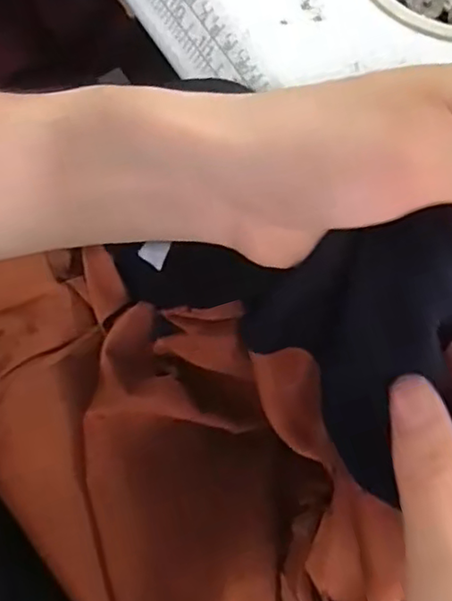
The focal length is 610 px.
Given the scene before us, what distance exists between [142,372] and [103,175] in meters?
0.179

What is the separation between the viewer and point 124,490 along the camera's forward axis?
373mm

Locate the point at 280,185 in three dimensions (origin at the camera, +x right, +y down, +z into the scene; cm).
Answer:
(1.6, -3.2, 16.4)

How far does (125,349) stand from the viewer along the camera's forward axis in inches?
14.34

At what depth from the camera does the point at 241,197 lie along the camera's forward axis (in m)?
0.175

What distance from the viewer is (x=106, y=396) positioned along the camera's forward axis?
0.360m

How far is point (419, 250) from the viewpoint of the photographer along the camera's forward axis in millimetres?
173

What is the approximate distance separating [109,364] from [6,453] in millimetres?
72

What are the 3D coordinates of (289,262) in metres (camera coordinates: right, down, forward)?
(0.022, -0.014, 0.202)

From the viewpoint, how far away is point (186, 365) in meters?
0.364

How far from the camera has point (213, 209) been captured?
19.0 centimetres

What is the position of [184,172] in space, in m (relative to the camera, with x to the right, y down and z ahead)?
(-0.012, -0.039, 0.182)

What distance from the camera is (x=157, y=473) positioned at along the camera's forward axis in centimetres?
37.6

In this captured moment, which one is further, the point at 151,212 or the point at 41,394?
the point at 41,394

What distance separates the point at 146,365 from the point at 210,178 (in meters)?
0.203

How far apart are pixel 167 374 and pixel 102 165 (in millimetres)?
184

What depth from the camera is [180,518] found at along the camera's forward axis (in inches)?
14.60

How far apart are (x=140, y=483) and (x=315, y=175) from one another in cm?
26.6

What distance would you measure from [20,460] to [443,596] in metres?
0.267
